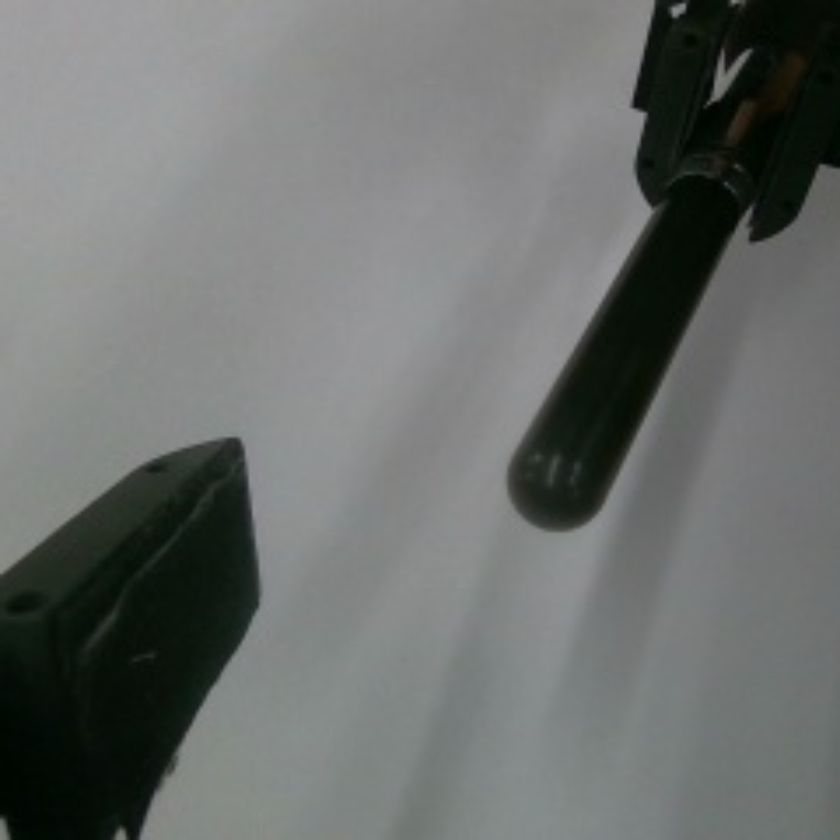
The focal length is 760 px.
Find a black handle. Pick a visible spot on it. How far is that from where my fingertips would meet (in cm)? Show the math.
Where the fingertips would meet: at (576, 470), depth: about 11.4 cm
Black handle: at (579, 435), depth: about 12.1 cm
Ahead = object depth - fingertip depth = 12.1 - 11.4 = 0.7 cm
Right of the fingertips: about 0.1 cm
Down from the fingertips: about -0.5 cm
Straight-line distance = sqrt(ahead^2 + right^2 + down^2) = sqrt(0.7^2 + 0.1^2 + (-0.5)^2) = 0.9 cm
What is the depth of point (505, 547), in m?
0.195
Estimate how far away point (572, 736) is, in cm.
17.6
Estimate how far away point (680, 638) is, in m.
0.186
